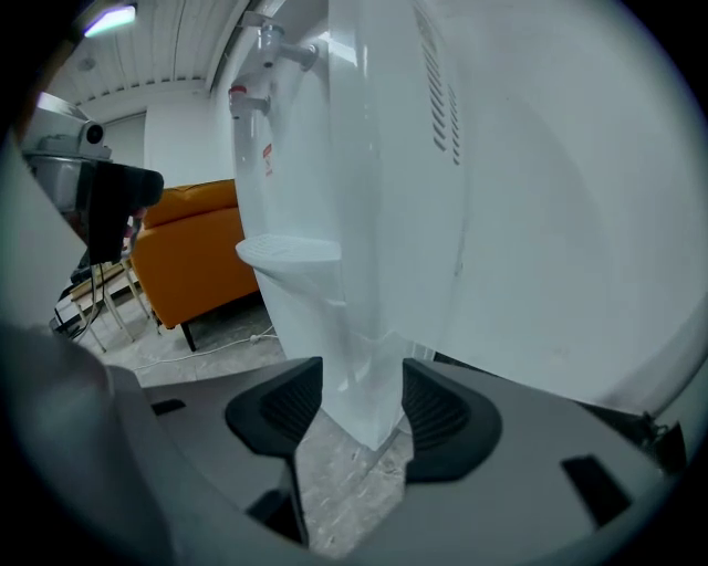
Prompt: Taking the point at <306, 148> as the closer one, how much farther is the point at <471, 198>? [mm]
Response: 124

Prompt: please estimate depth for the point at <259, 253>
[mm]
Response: 150

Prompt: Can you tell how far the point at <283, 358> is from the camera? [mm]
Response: 554

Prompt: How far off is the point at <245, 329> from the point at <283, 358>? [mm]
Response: 306

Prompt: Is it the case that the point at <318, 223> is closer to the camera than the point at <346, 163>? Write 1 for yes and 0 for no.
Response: 0

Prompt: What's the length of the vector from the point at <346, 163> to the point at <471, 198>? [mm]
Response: 293

